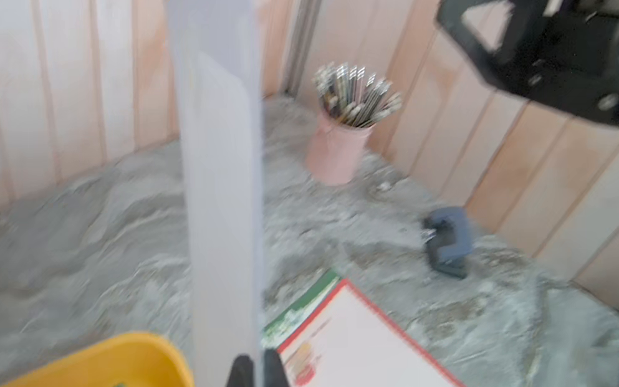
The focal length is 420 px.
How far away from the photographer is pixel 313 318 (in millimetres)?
552

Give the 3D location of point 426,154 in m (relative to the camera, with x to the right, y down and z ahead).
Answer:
(0.222, -0.076, 0.847)

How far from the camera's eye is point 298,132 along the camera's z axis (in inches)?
32.60

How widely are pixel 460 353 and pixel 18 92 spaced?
2.084ft

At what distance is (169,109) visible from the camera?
0.697 meters

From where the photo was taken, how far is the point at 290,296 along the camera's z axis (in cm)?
56.4

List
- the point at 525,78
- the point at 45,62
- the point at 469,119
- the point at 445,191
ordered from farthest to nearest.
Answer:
the point at 445,191
the point at 469,119
the point at 45,62
the point at 525,78

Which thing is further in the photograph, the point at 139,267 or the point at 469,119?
the point at 469,119

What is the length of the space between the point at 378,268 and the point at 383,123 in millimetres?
336

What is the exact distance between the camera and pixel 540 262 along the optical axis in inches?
31.87

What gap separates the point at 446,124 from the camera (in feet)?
2.636

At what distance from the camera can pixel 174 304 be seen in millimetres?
509

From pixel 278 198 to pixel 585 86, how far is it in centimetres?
49.9

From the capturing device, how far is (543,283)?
2.337ft

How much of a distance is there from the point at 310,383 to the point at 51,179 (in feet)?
1.456

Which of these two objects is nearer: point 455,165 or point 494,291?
point 494,291

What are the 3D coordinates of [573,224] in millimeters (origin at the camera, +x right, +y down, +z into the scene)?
(423, 40, 754)

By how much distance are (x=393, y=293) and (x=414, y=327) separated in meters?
0.048

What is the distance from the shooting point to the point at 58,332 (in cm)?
44.9

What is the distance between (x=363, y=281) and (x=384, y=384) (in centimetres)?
12.9

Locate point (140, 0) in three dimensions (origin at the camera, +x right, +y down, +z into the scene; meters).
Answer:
(-0.241, -0.256, 0.542)

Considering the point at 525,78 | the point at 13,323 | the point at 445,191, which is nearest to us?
the point at 525,78

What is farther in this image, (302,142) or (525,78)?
(302,142)
